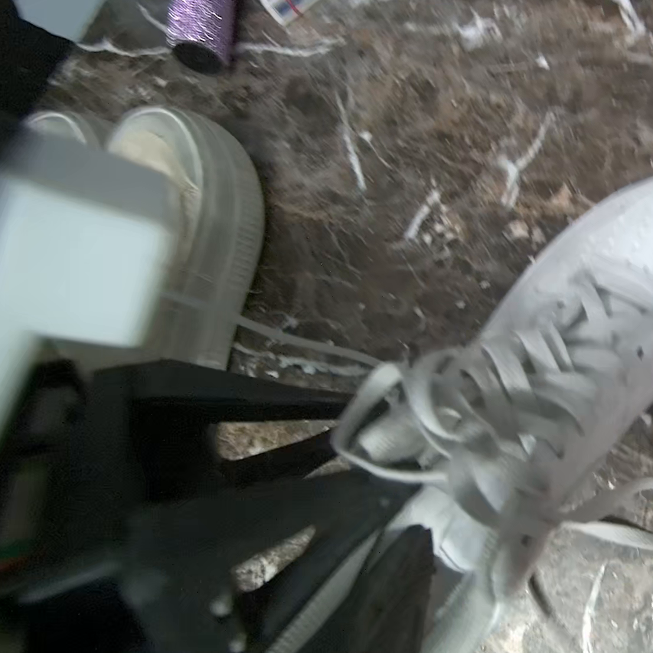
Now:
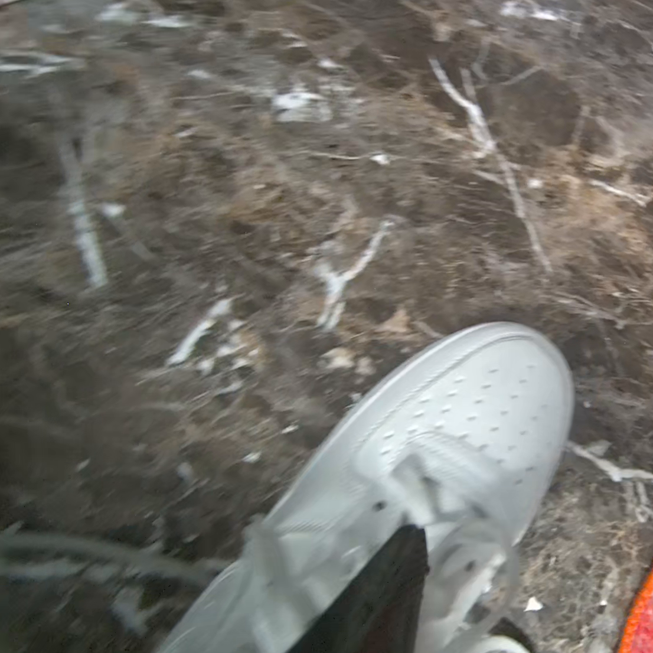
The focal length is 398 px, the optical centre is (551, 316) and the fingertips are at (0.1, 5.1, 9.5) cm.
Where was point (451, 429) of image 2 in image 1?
[616, 255]
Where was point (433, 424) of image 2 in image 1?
[599, 246]
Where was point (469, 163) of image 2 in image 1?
[620, 49]
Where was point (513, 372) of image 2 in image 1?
out of view
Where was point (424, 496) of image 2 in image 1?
[597, 298]
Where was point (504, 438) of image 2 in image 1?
out of view
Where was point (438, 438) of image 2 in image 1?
[606, 261]
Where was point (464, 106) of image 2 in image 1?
out of view
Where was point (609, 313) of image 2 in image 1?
out of view
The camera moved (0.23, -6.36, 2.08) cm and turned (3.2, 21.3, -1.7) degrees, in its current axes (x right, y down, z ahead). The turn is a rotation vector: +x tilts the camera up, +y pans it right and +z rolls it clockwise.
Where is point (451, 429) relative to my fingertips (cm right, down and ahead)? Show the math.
In image 1: (616, 255)
Lens distortion: small, but non-square pixels can throw off triangulation
Depth by eye ≈ 17.0 cm
Right of the camera ≈ -4.3 cm
Down from the camera ≈ 4.5 cm
Offset = (right, down, depth) - fingertips = (-4.3, 4.5, 17.0) - (0.1, 5.1, 9.5) = (-4.4, -0.6, 7.5) cm
Between the fingers? no
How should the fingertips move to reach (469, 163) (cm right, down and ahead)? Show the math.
In image 1: (620, 49)
Lens distortion: small, but non-square pixels can throw off triangulation
Depth by eye ≈ 26.8 cm
Right of the camera ≈ -5.5 cm
Down from the camera ≈ -9.6 cm
Offset = (right, down, depth) - fingertips = (-5.5, -9.6, 26.8) - (0.1, 5.1, 9.5) = (-5.6, -14.7, 17.3) cm
Between the fingers? no
